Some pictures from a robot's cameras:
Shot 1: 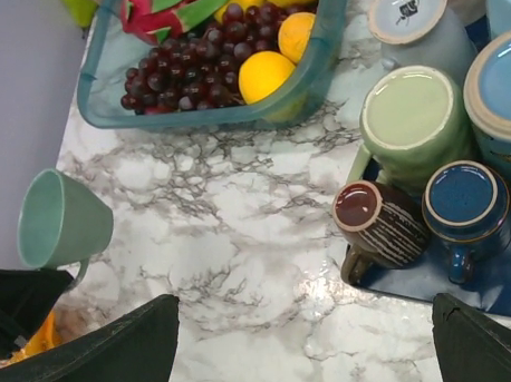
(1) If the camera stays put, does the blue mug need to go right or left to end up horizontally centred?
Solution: left
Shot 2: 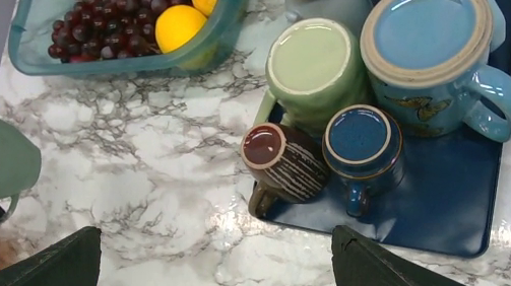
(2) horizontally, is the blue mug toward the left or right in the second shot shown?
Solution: right
